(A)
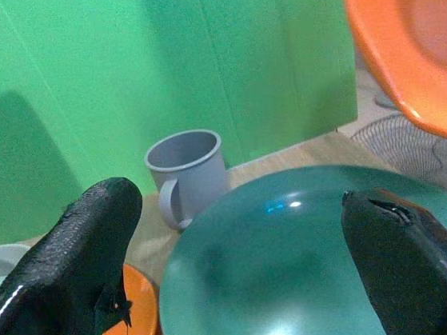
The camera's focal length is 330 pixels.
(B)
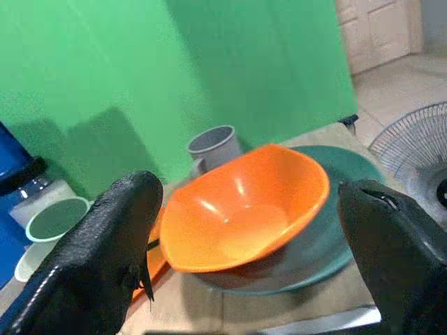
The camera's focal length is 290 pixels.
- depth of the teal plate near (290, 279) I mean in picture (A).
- approximately 10 in
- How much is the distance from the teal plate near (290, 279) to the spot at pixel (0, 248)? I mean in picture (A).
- approximately 10 in
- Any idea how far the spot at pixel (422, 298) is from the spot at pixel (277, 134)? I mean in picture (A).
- approximately 15 in
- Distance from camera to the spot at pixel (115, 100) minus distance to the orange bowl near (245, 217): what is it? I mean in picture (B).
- approximately 5 in
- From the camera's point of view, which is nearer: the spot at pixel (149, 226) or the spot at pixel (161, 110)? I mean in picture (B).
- the spot at pixel (149, 226)
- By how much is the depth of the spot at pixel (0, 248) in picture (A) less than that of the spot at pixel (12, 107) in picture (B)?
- 8 in
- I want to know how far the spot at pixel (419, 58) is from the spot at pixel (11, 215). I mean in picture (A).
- approximately 18 in
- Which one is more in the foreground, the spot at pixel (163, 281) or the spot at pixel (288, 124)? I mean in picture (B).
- the spot at pixel (163, 281)
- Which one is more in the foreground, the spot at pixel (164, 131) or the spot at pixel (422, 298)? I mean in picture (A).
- the spot at pixel (422, 298)
